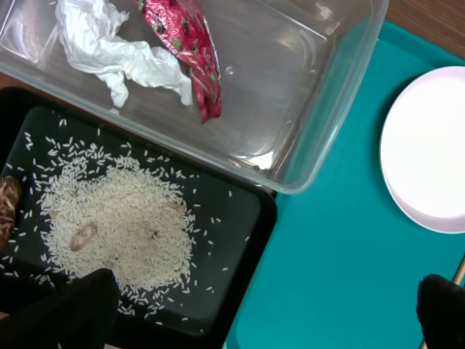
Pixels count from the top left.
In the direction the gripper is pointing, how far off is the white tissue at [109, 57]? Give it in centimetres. 21.7 centimetres
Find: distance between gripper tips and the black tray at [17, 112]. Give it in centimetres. 32.1 centimetres
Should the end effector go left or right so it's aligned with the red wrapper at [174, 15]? left
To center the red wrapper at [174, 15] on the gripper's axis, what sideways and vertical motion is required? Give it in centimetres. 8.6 centimetres left; 7.7 centimetres up
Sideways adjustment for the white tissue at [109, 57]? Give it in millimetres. 139 millimetres left
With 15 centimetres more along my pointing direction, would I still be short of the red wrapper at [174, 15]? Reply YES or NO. YES
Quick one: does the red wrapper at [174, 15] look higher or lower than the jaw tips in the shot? higher
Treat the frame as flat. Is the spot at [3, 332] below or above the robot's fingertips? below
